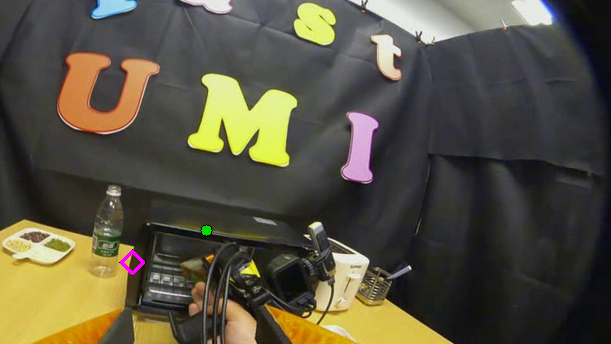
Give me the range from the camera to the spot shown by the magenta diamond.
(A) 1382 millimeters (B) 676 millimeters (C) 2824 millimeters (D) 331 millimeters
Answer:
(D) 331 millimeters
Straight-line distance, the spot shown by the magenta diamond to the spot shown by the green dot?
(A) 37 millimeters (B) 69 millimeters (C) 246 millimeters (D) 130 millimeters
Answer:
(D) 130 millimeters
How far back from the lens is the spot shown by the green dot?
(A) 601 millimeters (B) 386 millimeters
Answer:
(B) 386 millimeters
